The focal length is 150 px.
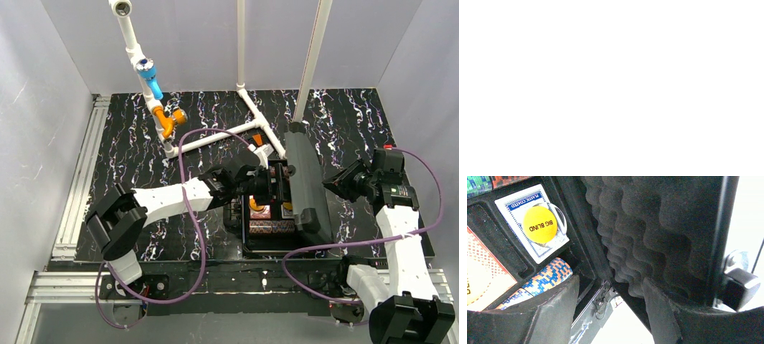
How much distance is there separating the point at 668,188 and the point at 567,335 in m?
0.127

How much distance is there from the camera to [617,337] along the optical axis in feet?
1.678

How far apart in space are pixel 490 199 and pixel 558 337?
16.6cm

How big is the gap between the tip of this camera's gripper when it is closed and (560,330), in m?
0.066

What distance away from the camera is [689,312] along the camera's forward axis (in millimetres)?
62

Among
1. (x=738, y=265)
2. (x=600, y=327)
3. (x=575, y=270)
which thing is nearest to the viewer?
(x=738, y=265)

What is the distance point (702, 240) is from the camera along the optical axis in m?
0.090

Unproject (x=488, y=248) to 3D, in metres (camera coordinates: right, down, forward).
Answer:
(-0.136, -0.014, 0.164)

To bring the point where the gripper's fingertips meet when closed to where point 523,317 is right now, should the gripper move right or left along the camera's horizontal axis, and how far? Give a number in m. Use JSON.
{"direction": "left", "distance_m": 0.032}

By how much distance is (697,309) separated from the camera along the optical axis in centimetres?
7.0

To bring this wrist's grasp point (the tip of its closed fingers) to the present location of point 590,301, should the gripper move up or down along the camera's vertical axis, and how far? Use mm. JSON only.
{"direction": "down", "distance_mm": 59}

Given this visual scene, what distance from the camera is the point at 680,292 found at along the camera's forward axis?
0.121 metres

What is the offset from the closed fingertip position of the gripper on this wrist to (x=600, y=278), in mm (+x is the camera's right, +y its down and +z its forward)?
(-23, 17, 163)

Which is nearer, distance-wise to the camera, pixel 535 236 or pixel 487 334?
pixel 487 334

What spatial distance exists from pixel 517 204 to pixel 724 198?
0.681 ft

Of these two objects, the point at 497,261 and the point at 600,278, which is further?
the point at 600,278

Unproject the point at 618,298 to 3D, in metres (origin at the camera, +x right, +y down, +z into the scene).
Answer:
(0.017, 0.115, 0.471)

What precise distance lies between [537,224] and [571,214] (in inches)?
2.27

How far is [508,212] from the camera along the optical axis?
177 millimetres

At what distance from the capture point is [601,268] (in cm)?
29.2

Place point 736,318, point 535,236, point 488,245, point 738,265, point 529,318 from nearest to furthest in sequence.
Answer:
1. point 736,318
2. point 529,318
3. point 738,265
4. point 488,245
5. point 535,236

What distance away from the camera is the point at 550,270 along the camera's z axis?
22.0 centimetres

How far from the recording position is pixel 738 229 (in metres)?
0.079

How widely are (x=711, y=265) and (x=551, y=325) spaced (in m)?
0.099

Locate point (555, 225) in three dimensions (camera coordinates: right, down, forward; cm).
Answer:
(-8.2, -5.1, 21.6)

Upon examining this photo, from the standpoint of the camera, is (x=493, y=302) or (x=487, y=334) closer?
(x=487, y=334)

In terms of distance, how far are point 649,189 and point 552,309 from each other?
0.105 meters
